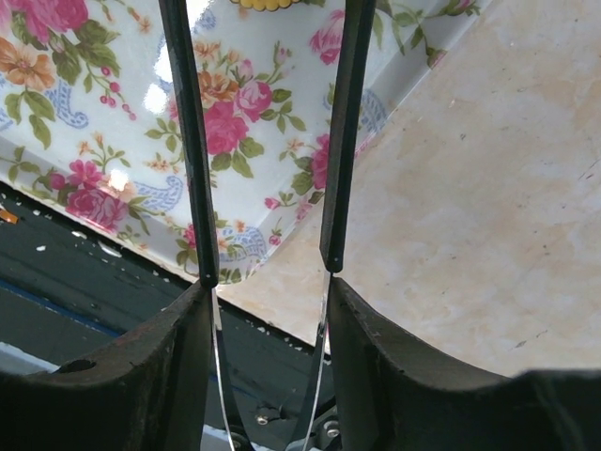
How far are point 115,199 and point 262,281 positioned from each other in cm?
9.3

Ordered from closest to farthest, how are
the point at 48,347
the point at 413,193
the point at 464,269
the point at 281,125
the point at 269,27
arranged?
the point at 269,27
the point at 281,125
the point at 413,193
the point at 464,269
the point at 48,347

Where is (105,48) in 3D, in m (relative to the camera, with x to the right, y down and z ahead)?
(-0.080, -0.073, 0.163)

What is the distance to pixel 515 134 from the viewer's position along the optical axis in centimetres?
18.9

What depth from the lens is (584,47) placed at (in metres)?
0.168

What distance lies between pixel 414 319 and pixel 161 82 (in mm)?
197

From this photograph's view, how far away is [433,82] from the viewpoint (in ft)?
0.577

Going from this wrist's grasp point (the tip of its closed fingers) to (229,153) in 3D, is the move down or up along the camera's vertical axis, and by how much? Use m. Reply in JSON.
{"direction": "up", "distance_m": 0.055}

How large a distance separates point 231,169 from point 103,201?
0.067m

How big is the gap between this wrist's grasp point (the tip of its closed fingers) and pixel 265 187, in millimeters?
66

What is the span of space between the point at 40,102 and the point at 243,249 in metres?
0.117

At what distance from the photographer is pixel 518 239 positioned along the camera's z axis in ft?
0.728

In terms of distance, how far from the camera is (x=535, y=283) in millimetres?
240

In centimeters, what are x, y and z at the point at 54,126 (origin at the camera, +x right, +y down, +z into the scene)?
(-11.3, -4.6, 18.1)

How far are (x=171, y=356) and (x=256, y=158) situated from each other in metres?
0.126

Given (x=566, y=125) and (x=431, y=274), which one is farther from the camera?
(x=431, y=274)

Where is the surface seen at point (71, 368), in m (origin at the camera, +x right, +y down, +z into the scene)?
(-0.039, 0.024, 0.066)

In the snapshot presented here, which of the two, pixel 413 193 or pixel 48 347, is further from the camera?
pixel 48 347

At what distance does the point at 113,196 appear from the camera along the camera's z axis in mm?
202

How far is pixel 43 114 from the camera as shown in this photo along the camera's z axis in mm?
178

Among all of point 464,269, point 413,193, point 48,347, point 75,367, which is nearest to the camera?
point 75,367

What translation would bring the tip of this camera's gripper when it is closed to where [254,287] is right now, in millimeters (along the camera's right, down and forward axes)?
(-17, 16, 93)

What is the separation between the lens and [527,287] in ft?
0.793

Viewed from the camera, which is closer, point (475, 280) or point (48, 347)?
point (475, 280)

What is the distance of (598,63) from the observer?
0.172 metres

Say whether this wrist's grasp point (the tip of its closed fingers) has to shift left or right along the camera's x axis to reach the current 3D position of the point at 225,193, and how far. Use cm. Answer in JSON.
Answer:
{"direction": "left", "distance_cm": 2.7}

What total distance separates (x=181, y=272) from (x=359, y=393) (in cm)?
16.8
